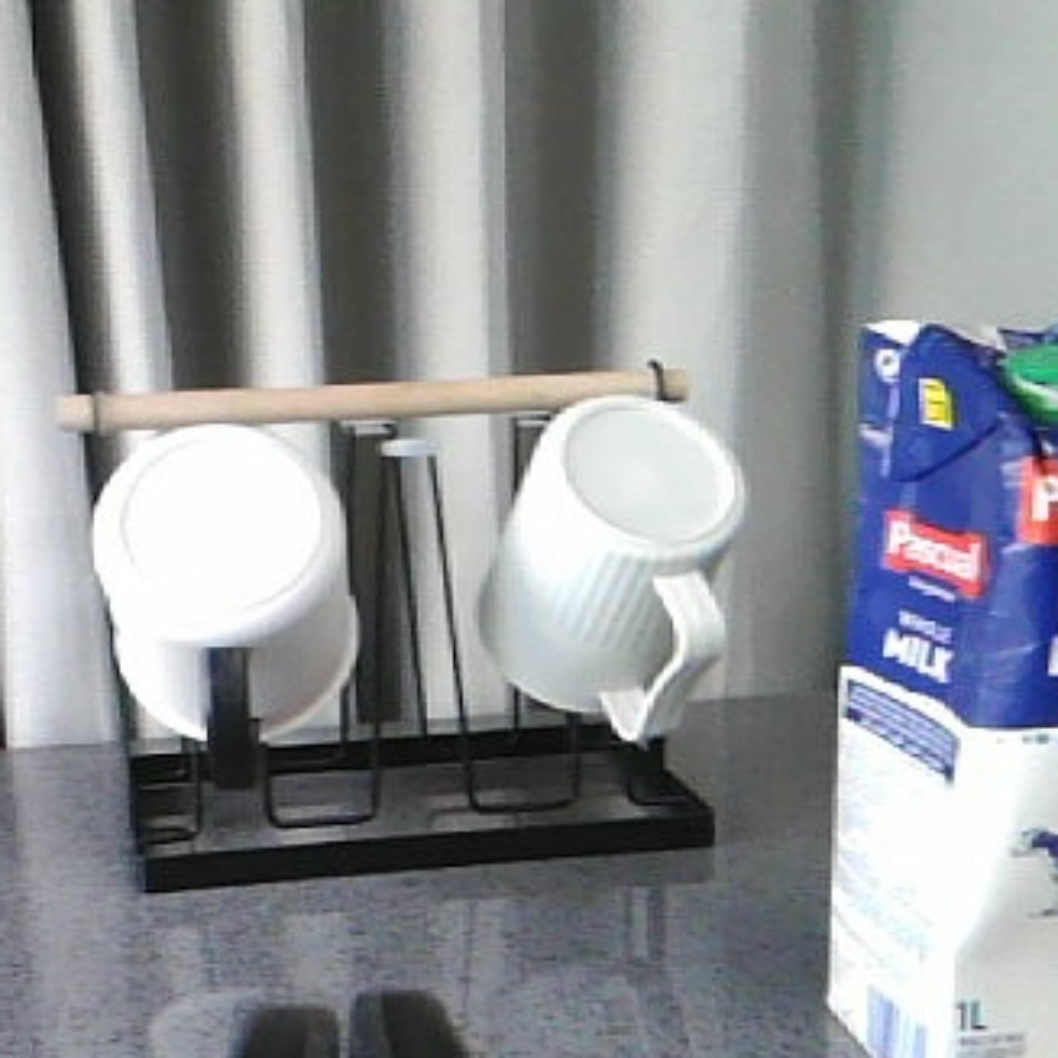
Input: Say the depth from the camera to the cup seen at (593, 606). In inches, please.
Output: About 21.9 inches
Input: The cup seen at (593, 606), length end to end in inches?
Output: About 4.6 inches
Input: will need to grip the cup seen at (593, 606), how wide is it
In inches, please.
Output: About 3.0 inches
